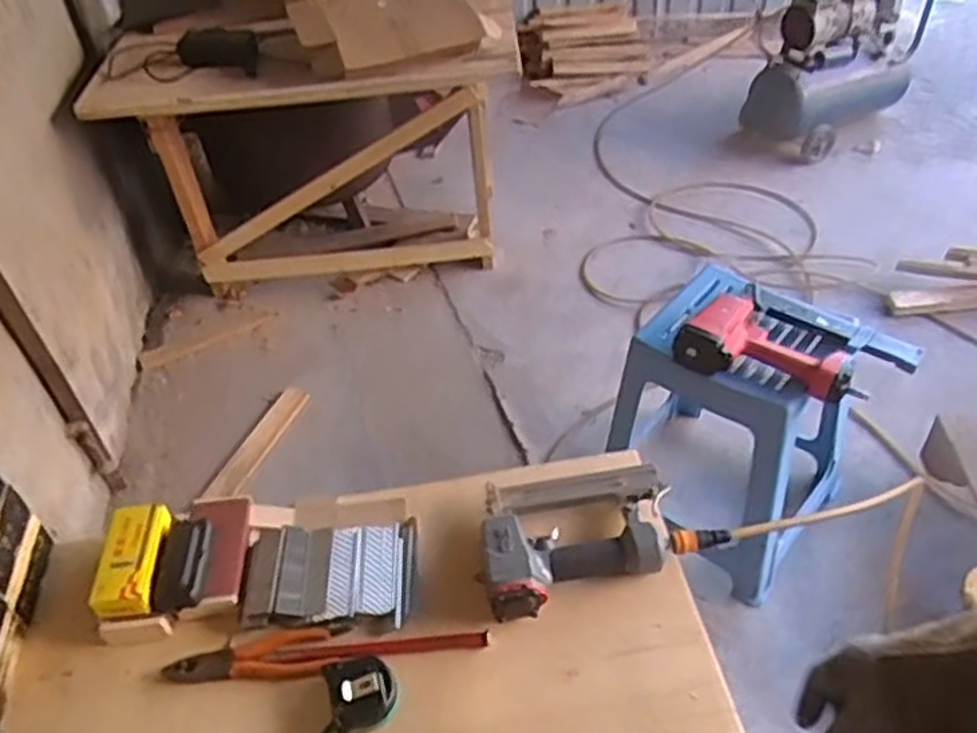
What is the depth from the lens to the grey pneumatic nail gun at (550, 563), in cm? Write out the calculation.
Opposite edges: (481, 542), (669, 542)
True span across the view ≈ 21.2 cm
Apparent span = 669 - 481 = 188 px
Focal length ≈ 830 px
Depth = focal length · true span / apparent span = 830 · 21.2 / 188 = 93.6 cm
